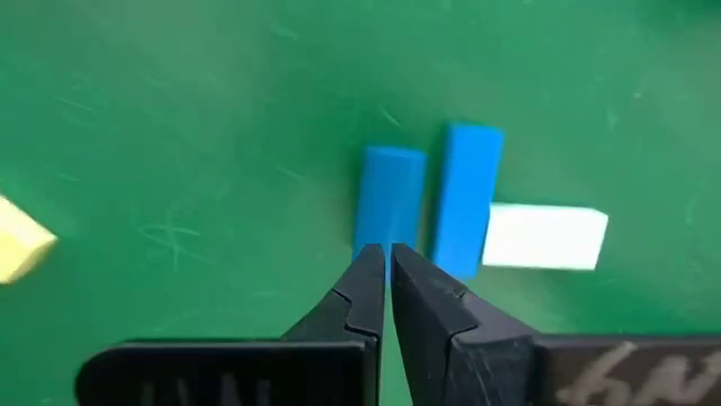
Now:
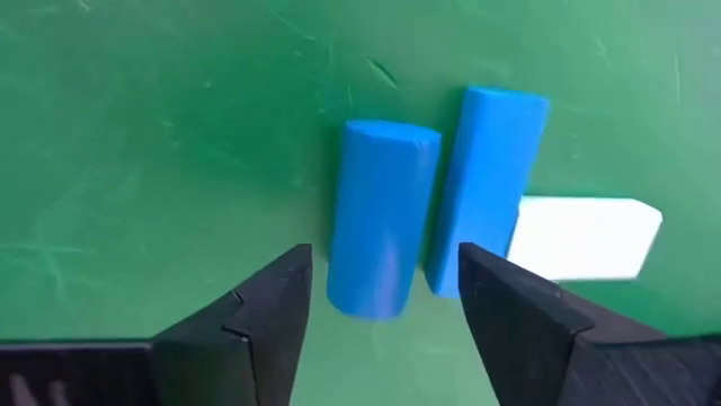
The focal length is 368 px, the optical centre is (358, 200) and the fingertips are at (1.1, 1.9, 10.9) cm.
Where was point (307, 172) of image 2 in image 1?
[340, 180]
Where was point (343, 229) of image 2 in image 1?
[362, 215]
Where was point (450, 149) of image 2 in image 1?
[439, 165]
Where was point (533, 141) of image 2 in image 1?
[495, 157]
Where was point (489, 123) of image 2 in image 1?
[462, 149]
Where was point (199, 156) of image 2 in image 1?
[270, 170]
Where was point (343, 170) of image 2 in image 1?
[363, 176]
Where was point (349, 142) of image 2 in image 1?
[369, 161]
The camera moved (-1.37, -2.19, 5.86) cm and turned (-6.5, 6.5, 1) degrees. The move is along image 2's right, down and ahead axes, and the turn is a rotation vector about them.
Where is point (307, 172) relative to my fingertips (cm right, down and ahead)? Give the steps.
In image 1: (340, 180)
Lens distortion: small
Corrected for the turn = (340, 180) rotated by (6.5, -6.5, -1) degrees = (296, 138)
Shift in y = 138 - 172 = -34 px
Pixels from centre = 138 - 200 = -62 px
Depth = (focal length * move down - pixels from centre * move ahead) / shift = (368 * (-2.19) - (-62) * 5.86) / (-34) = (-805.92 - (-363.32)) / (-34) = -442.6 / (-34) = 13.0 cm
Right of the camera = (x - centre x) * depth / focal length = (307 - 358) * 13.0 / 368 = -1.8 cm
Down from the camera = (y - centre y) * depth / focal length = (172 - 200) * 13.0 / 368 = -1.0 cm
From the fingertips = (right, down, depth) - fingertips = (-1.8, -1.0, 13.0) - (1.1, 1.9, 10.9) = (-2.9, -2.9, 2.1) cm
Would closing now pinch that exact spot? no
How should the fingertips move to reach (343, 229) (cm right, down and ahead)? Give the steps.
In image 1: (362, 215)
Lens distortion: small
Corrected for the turn = (362, 215) rotated by (6.5, -6.5, -1) degrees = (320, 173)
Shift in y = 173 - 229 = -56 px
Pixels from centre = 173 - 200 = -27 px
Depth = (focal length * move down - pixels from centre * move ahead) / shift = (368 * (-2.19) - (-27) * 5.86) / (-56) = (-805.92 - (-158.22)) / (-56) = -647.7 / (-56) = 11.6 cm
Right of the camera = (x - centre x) * depth / focal length = (343 - 358) * 11.6 / 368 = -0.5 cm
Down from the camera = (y - centre y) * depth / focal length = (229 - 200) * 11.6 / 368 = 0.9 cm
From the fingertips = (right, down, depth) - fingertips = (-0.5, 0.9, 11.6) - (1.1, 1.9, 10.9) = (-1.6, -1.0, 0.7) cm
Would closing now pinch that exact spot? maybe
